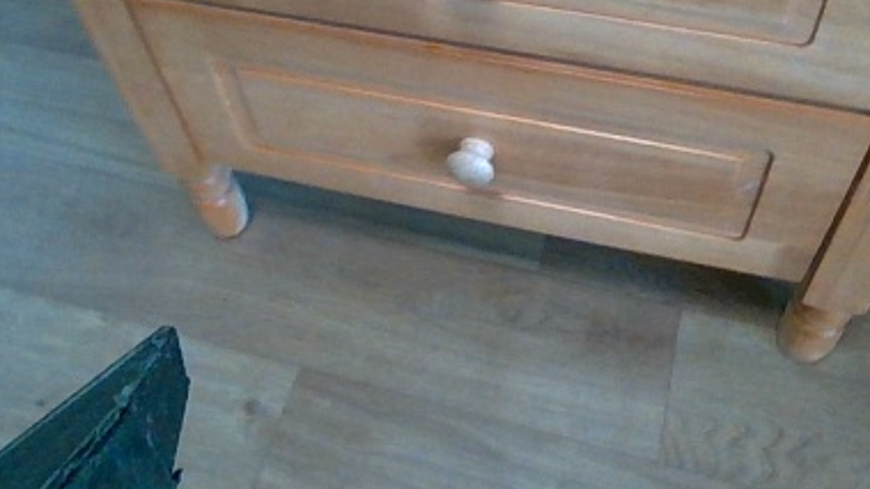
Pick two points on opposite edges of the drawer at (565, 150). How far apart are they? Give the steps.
Real span ≈ 36.7 cm
Endpoints: (166, 81), (840, 199)
Span in the image = √((840 − 166)² + (199 − 81)²) = 684 px
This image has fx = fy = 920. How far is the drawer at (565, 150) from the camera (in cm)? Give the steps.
Distance from the camera = focal length × real span ÷ span in the image = 920 × 36.7 ÷ 684 = 49.4 cm
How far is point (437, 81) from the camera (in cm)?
45.5
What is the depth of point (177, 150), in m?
0.585
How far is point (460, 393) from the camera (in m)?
0.595
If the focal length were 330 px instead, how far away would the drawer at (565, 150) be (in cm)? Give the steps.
Distance from the camera = focal length × real span ÷ span in the image = 330 × 36.7 ÷ 684 = 17.7 cm
